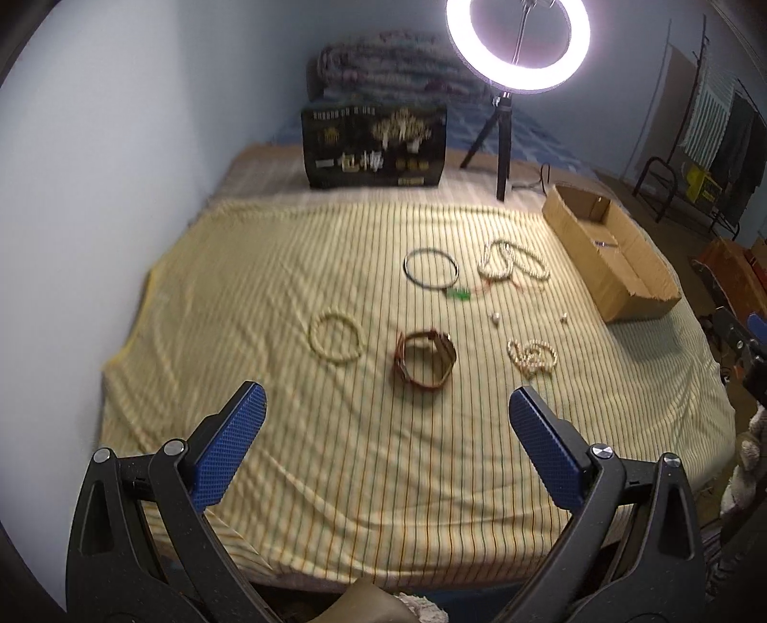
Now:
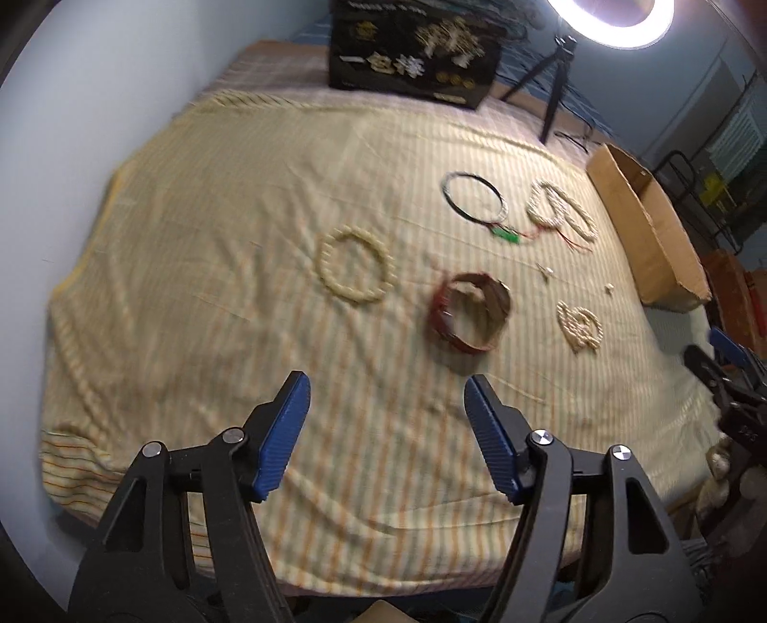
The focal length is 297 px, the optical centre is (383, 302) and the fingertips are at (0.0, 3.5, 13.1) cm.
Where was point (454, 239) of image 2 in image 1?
[412, 306]
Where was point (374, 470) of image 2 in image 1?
[358, 480]
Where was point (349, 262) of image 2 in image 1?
[332, 335]
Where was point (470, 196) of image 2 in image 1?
[427, 268]
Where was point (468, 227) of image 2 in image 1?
[424, 294]
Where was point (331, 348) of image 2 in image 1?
[323, 395]
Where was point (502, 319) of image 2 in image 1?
[450, 362]
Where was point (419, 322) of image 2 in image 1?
[385, 372]
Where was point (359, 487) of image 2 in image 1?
[347, 493]
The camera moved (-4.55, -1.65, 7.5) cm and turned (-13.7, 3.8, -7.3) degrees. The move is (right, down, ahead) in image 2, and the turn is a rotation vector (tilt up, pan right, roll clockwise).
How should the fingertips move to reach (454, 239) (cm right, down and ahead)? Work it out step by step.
Match in image 1: (412, 306)
Lens distortion: small
With the camera's turn undone = (412, 306) rotated by (13.7, -3.8, 7.3) degrees = (396, 237)
Parallax in x = 396 − 454 = -58 px
Pixels from centre = 396 − 383 = 13 px
Depth = (focal length × move right − pixels from centre × move ahead) ÷ parallax = (297 × (-4.55) − 13 × 7.5) ÷ (-58) = (-1351.35 − 97.5) ÷ (-58) = -1448.85 ÷ (-58) = 25.0 cm
Right of the camera ≈ 6.2 cm
Down from the camera ≈ -5.5 cm
Offset = (right, down, depth) − fingertips = (6.2, -5.5, 25.0) − (0.0, 3.5, 13.1) = (6.2, -9.0, 11.9) cm
If I closed now, would that point be between the fingertips? no
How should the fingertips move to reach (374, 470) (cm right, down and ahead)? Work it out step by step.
Match in image 1: (358, 480)
Lens distortion: too large to triangulate
Depth by eye ≈ 16.2 cm
Right of the camera ≈ -0.5 cm
Down from the camera ≈ 10.4 cm
Offset = (right, down, depth) − fingertips = (-0.5, 10.4, 16.2) − (0.0, 3.5, 13.1) = (-0.5, 6.9, 3.1) cm
If I closed now, would that point be between the fingertips? no
